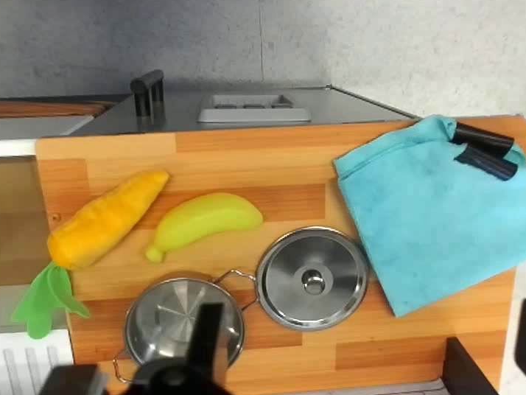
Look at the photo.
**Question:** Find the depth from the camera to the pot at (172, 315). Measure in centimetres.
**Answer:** about 46 centimetres

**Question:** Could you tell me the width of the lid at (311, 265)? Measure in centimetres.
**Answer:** about 10 centimetres

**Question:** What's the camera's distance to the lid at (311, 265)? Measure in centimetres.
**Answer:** about 46 centimetres

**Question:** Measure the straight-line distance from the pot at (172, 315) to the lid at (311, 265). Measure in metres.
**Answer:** about 0.13 metres

